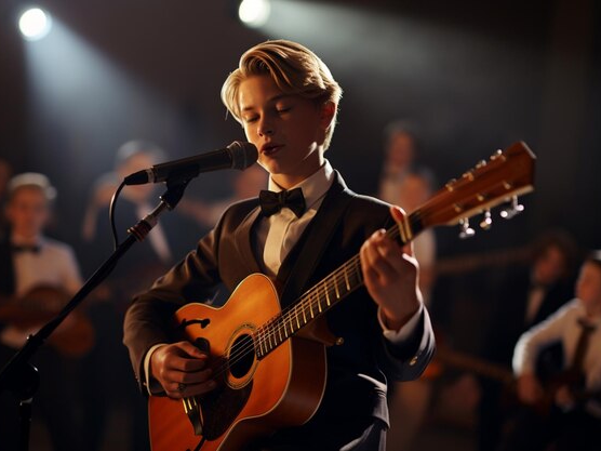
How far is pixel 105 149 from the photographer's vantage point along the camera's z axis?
772cm

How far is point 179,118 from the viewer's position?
763 cm

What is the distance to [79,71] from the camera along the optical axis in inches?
302

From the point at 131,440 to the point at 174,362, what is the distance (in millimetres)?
3501

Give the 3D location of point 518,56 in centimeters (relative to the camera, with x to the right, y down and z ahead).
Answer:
(193, -149, 743)

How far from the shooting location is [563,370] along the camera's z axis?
4.64 m

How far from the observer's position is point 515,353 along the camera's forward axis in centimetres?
534

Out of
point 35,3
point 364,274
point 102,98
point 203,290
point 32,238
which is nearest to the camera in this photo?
point 364,274

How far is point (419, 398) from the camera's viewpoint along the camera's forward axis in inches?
236

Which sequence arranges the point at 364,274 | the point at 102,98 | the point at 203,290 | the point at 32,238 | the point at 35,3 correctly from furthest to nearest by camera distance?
the point at 102,98, the point at 35,3, the point at 32,238, the point at 203,290, the point at 364,274

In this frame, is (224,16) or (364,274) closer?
(364,274)

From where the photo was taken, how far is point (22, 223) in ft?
17.5

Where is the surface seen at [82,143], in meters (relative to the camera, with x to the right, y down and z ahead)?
(-1.98, -0.75, 7.70)

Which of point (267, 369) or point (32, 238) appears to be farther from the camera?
point (32, 238)

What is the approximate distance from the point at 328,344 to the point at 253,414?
0.83 feet

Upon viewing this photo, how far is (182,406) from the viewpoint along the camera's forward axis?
7.89 ft

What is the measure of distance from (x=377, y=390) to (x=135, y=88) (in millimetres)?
6098

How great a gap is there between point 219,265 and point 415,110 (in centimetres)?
551

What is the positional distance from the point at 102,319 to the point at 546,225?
149 inches

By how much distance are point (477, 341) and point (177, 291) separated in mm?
4742

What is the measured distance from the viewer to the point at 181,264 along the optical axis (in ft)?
8.63

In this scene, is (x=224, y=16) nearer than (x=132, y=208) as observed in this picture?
No

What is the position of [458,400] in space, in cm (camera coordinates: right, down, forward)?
(124, 137, 657)
